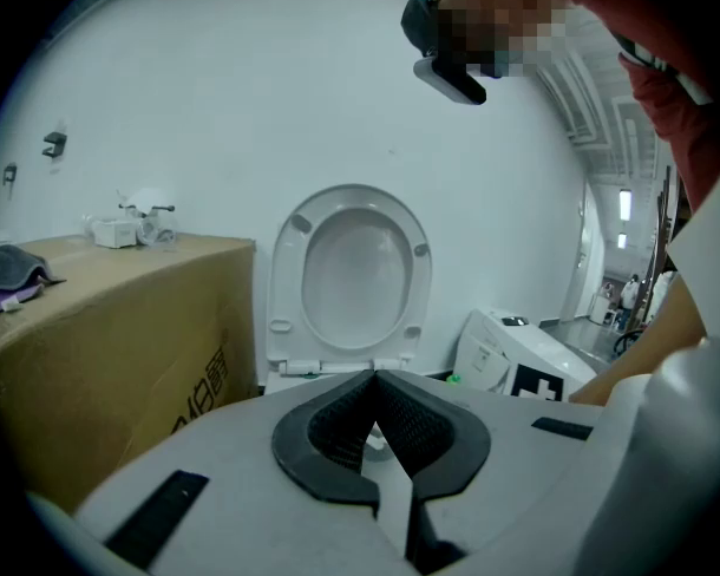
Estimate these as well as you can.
Prompt: What is the depth value of the raised seat at (353, 276)? In cm, please.
Response: about 36.6 cm

Prompt: closer to camera: pixel (466, 171) or pixel (521, 373)?
Response: pixel (521, 373)

Prompt: How do pixel (305, 195) and pixel (347, 339) compare, which is closer to the camera?
Response: pixel (347, 339)

Prompt: distance from camera to pixel (384, 130)? In cm, please.
Response: about 47.6 cm

Prompt: Pixel (393, 355) is how far from the camera? In cm, please.
Response: about 41.5 cm

Prompt: Find the real distance, not the image one, between pixel (521, 373) and the raised seat at (353, 276). In cm, please.
Response: about 67.2 cm

Prompt: Let me know the depth of pixel (365, 316). In cm, please.
Response: about 38.3 cm

